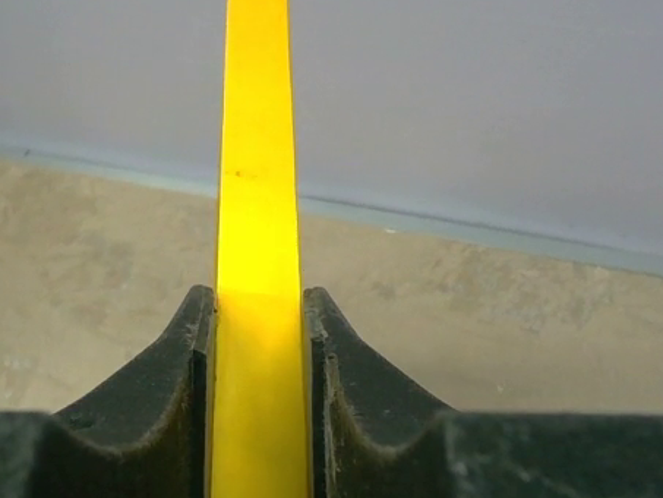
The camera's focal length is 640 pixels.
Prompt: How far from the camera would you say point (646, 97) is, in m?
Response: Around 0.500 m.

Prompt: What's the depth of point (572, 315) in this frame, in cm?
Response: Maybe 60.9 cm.

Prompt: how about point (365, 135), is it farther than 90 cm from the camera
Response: nope

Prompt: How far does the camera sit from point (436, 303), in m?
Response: Somewhere near 0.616 m.

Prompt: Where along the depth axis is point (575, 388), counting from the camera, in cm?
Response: I'd say 57.4 cm.

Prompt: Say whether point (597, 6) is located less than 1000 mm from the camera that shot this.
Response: yep

